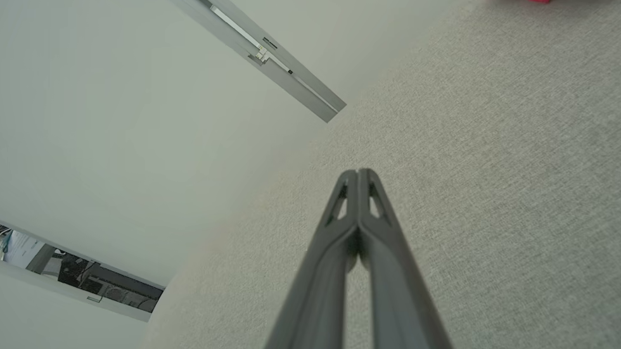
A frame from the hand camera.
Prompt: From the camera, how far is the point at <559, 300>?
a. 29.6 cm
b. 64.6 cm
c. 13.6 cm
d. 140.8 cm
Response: c. 13.6 cm

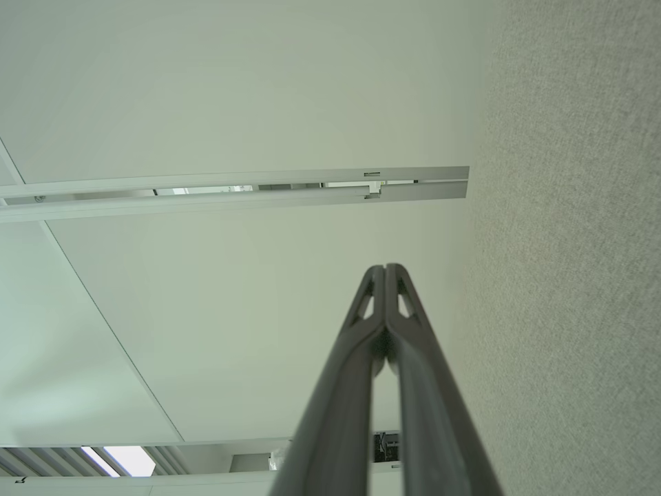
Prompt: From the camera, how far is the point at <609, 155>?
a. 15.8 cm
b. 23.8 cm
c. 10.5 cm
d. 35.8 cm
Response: a. 15.8 cm

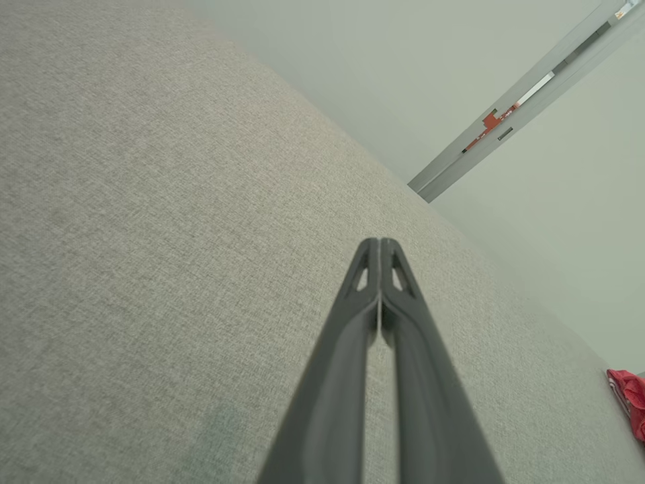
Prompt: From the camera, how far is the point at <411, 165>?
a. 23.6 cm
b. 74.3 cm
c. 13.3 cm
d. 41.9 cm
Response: b. 74.3 cm

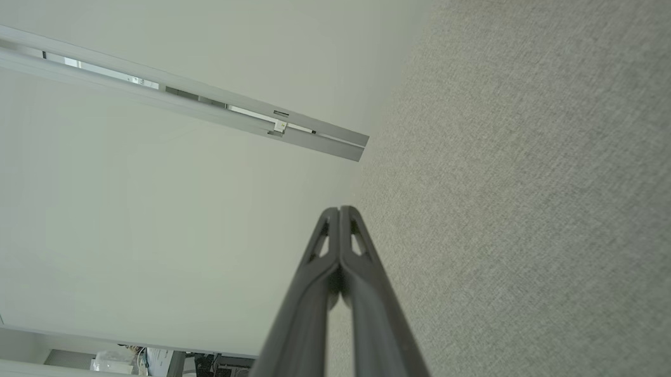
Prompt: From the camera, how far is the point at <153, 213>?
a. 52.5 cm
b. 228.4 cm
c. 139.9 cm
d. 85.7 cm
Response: d. 85.7 cm

